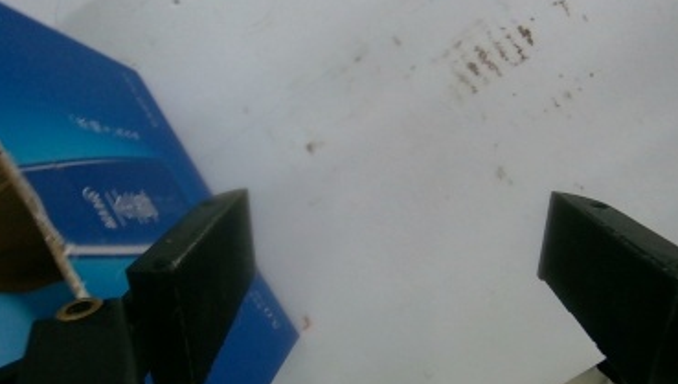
Operator: Depth-wise, the surface at x=158, y=300 or the surface at x=219, y=171: which comes first?
Robot: The surface at x=158, y=300
Operator: What's the spatial distance between the surface at x=193, y=118 and the surface at x=219, y=171 in centimetres?
Robot: 4.6 cm
Operator: Quick one: depth of the surface at x=307, y=26 in centimetres?
Robot: 30.5 cm
